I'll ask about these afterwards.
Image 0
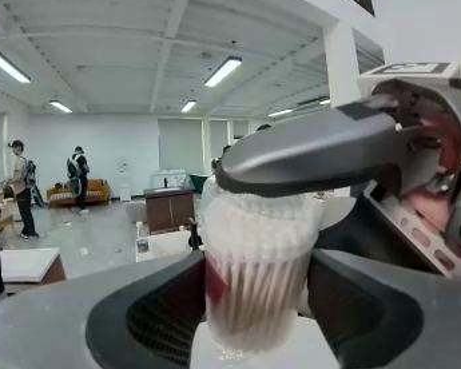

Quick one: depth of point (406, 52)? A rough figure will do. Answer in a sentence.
The range from the camera to point (406, 52) is 1.5 meters.
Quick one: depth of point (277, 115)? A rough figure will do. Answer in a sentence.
Seen from the camera, point (277, 115) lies at a depth of 5.1 meters.
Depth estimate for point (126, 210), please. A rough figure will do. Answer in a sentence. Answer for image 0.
The range from the camera to point (126, 210) is 4.1 meters.
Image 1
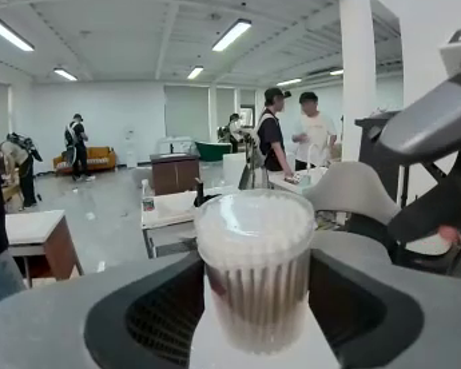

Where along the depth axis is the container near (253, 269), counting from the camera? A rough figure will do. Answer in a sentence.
The distance between the lens and the container near (253, 269) is 0.1 meters.
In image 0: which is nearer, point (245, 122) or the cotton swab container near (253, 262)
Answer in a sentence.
Between the cotton swab container near (253, 262) and point (245, 122), the nearer to the camera turns out to be the cotton swab container near (253, 262).
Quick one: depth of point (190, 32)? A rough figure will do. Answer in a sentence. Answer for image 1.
Seen from the camera, point (190, 32) lies at a depth of 2.9 meters.
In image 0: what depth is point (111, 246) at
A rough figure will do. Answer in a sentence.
Seen from the camera, point (111, 246) lies at a depth of 2.9 meters.
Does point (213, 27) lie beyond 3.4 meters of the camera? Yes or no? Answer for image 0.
No
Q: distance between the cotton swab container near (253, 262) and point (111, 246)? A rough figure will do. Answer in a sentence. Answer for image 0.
From the cotton swab container near (253, 262) to point (111, 246) it is 3.5 meters.
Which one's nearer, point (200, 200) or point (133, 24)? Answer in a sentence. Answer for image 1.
Between point (200, 200) and point (133, 24), the one that comes first in depth is point (200, 200).
